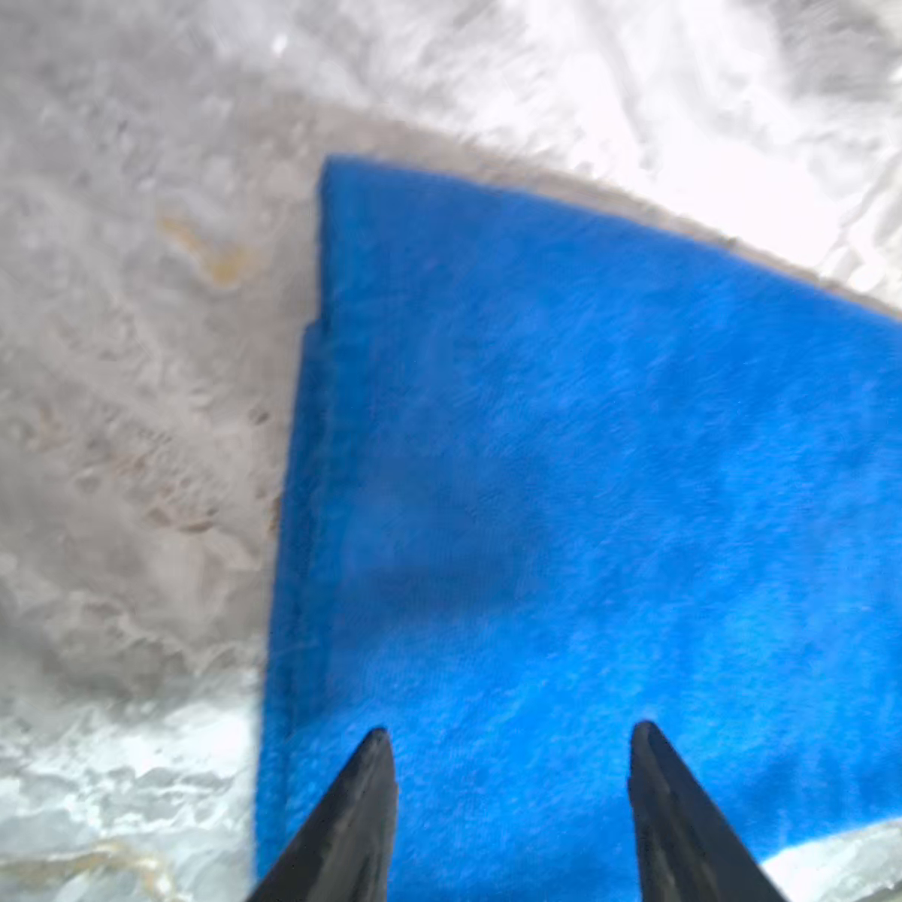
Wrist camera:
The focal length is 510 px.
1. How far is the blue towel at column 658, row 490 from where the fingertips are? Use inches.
2.7
